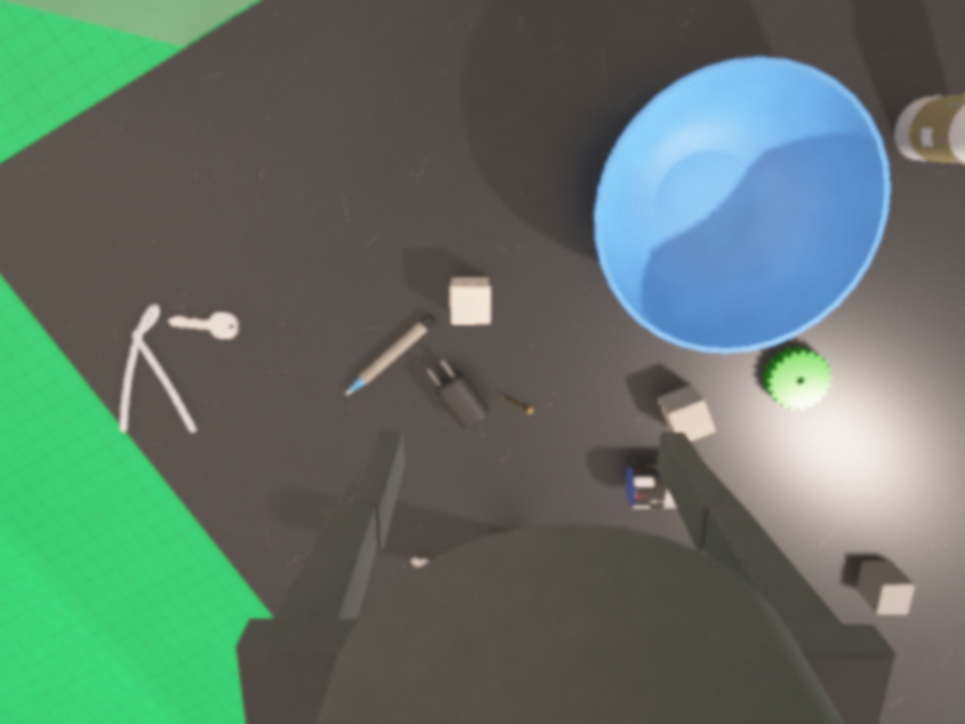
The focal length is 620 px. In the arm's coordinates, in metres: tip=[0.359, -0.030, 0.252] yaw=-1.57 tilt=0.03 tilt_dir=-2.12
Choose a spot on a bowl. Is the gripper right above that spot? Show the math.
Bowl: at (742, 204)
Spot straight below the gripper: (494, 228)
Offset right in the image ≈ 0.180 m
Offset up in the image ≈ 0.020 m
Image right, in the arm's axes = (cos(yaw), sin(yaw)) = (cos(-1.57), sin(-1.57)) = (0.001, -1.000)
Image up, in the arm's axes = (-sin(yaw), cos(yaw)) = (1.000, 0.001)
Move = offset right * image right + offset up * image up = 0.180 * (0.001, -1.000) + 0.020 * (1.000, 0.001) = (0.020, -0.180) m
Target = tip + move = (0.359, -0.030) + (0.020, -0.180) = (0.379, -0.210) m
Distance to move = sqrt(0.020^2 + (-0.180)^2) = 0.181 m
Lined up (within 0.02 m)? 0.181 >= 0.02, so no
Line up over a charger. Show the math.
Charger: at (461, 397)
Spot straight below the gripper: (494, 228)
Offset right in the image ≈ -0.024 m
Offset up in the image ≈ -0.125 m
Image right, in the arm's axes = (cos(yaw), sin(yaw)) = (cos(-1.57), sin(-1.57)) = (0.001, -1.000)
Image up, in the arm's axes = (-sin(yaw), cos(yaw)) = (1.000, 0.001)
Move = offset right * image right + offset up * image up = -0.024 * (0.001, -1.000) + (-0.125) * (1.000, 0.001) = (-0.125, 0.024) m
Target = tip + move = (0.359, -0.030) + (-0.125, 0.024) = (0.234, -0.006) m
Distance to move = sqrt((-0.125)^2 + 0.024^2) = 0.127 m
Lined up already (within 0.02 m)? 0.127 >= 0.02, so no
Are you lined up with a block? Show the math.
Block: at (470, 300)
Spot straight below the gripper: (494, 228)
Offset right in the image ≈ -0.018 m
Offset up in the image ≈ -0.047 m
Image right, in the arm's axes = (cos(yaw), sin(yaw)) = (cos(-1.57), sin(-1.57)) = (0.001, -1.000)
Image up, in the arm's axes = (-sin(yaw), cos(yaw)) = (1.000, 0.001)
Move = offset right * image right + offset up * image up = -0.018 * (0.001, -1.000) + (-0.047) * (1.000, 0.001) = (-0.047, 0.018) m
Target = tip + move = (0.359, -0.030) + (-0.047, 0.018) = (0.312, -0.012) m
Distance to move = sqrt((-0.047)^2 + 0.018^2) = 0.050 m
Lined up (within 0.02 m)? 0.050 >= 0.02, so no
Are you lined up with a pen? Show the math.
Pen: at (393, 351)
Spot straight below the gripper: (494, 228)
Offset right in the image ≈ -0.076 m
Offset up in the image ≈ -0.094 m
Image right, in the arm's axes = (cos(yaw), sin(yaw)) = (cos(-1.57), sin(-1.57)) = (0.001, -1.000)
Image up, in the arm's axes = (-sin(yaw), cos(yaw)) = (1.000, 0.001)
Move = offset right * image right + offset up * image up = -0.076 * (0.001, -1.000) + (-0.094) * (1.000, 0.001) = (-0.094, 0.076) m
Target = tip + move = (0.359, -0.030) + (-0.094, 0.076) = (0.265, 0.046) m
Distance to move = sqrt((-0.094)^2 + 0.076^2) = 0.121 m
Lined up (within 0.02 m)? 0.121 >= 0.02, so no
